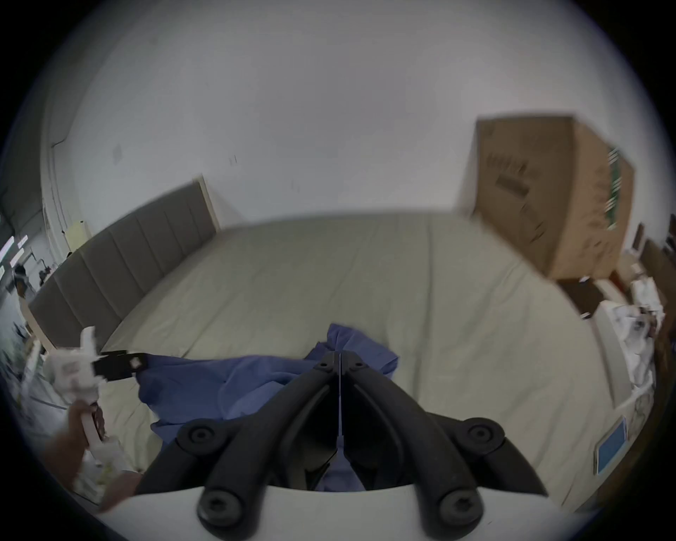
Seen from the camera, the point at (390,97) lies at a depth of 0.643 m.
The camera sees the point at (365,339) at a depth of 0.335 m.
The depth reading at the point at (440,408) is 0.224 m.
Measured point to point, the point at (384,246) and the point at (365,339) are 0.384 m apart.
